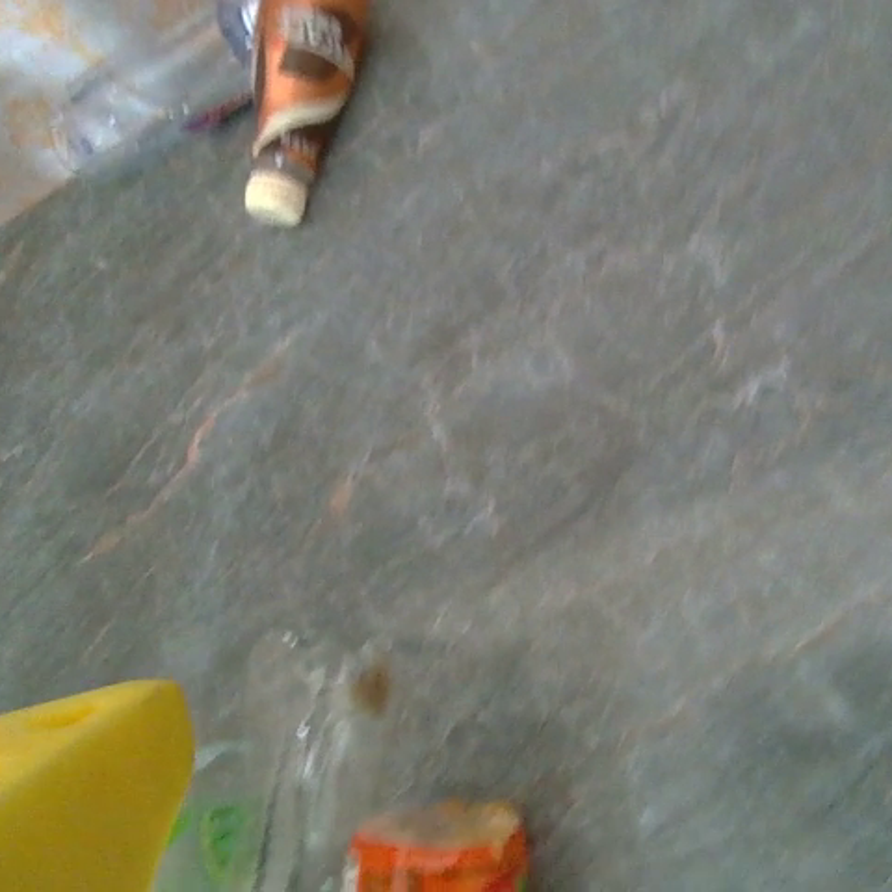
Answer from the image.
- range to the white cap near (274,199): 40.8 centimetres
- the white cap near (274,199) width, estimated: 3.3 centimetres
